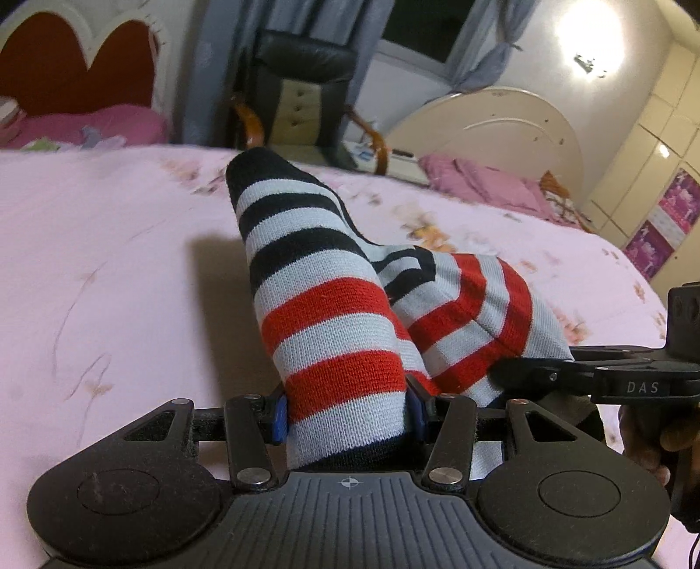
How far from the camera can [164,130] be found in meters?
0.868

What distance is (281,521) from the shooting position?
5.0cm

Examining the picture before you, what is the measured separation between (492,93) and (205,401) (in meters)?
1.923

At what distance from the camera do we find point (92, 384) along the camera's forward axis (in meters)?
0.165

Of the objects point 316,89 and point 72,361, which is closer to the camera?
point 72,361

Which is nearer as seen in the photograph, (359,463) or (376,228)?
(359,463)

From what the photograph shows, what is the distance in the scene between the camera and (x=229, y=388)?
0.679 feet

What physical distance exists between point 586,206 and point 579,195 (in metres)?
0.167

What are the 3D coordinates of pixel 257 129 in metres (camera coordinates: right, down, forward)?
(-0.265, -0.523, 0.836)

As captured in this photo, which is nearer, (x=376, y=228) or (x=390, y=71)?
(x=376, y=228)

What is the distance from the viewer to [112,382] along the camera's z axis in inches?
6.86

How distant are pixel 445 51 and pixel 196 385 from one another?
1.744 m

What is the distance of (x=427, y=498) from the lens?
0.056m

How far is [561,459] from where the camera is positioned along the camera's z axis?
5.8 centimetres

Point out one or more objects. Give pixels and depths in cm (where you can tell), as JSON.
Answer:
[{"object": "pink bedspread", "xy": [110, 263], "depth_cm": 23.0}, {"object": "striped sock", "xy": [333, 324]}]

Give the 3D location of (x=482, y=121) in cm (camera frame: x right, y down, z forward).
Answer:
(75.1, -104.8, 152.9)

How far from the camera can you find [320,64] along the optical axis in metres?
0.889

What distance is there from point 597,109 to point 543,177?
2.323 ft
